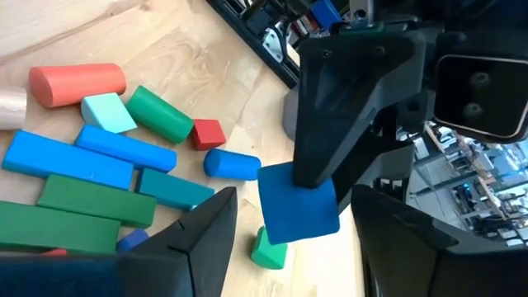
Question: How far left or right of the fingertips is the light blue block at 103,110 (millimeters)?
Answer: 144mm to the left

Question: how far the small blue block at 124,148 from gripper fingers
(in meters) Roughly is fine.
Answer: 0.16m

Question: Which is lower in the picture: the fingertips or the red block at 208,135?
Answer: the fingertips

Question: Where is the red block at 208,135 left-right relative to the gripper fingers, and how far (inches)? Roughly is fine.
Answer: 3in to the left

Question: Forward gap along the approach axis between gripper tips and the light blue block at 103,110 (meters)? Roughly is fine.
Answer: 0.12m

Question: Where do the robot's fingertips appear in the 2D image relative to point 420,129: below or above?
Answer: below

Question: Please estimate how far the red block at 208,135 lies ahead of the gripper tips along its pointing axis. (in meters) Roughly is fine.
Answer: 0.18m

